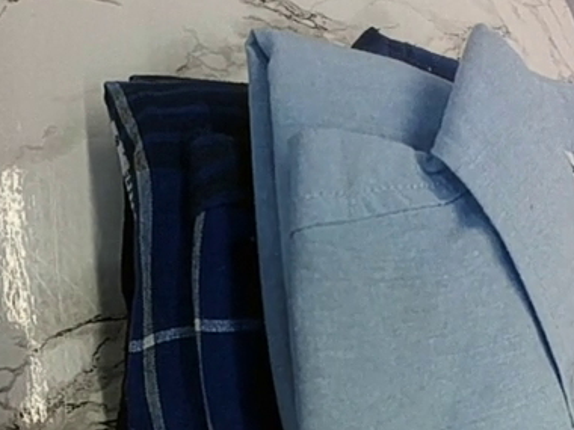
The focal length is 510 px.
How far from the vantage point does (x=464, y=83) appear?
0.130 meters

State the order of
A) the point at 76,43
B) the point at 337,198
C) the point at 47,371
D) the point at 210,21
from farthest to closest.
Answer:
the point at 210,21, the point at 76,43, the point at 47,371, the point at 337,198

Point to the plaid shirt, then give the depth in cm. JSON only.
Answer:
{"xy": [186, 340], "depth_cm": 12.6}

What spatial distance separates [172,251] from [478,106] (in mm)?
89

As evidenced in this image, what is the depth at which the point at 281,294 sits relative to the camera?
109 millimetres

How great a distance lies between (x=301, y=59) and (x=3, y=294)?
117mm

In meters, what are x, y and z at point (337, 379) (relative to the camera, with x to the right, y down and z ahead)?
(0.011, 0.034, 0.102)

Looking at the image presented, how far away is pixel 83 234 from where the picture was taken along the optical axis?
167 millimetres

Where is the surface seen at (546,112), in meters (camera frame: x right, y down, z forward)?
(0.081, -0.034, 0.145)

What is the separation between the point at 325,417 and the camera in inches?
3.88

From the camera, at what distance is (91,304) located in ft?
0.532

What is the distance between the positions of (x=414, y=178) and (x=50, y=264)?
4.68 inches

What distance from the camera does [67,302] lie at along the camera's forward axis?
15.8 centimetres

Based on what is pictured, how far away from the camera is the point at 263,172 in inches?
4.64

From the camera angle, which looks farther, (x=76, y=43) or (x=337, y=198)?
(x=76, y=43)

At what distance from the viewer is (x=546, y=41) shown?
41.1cm

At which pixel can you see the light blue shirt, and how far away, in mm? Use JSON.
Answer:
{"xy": [443, 340], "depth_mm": 115}

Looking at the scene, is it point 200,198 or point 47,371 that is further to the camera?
point 47,371

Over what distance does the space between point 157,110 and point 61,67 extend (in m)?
0.068
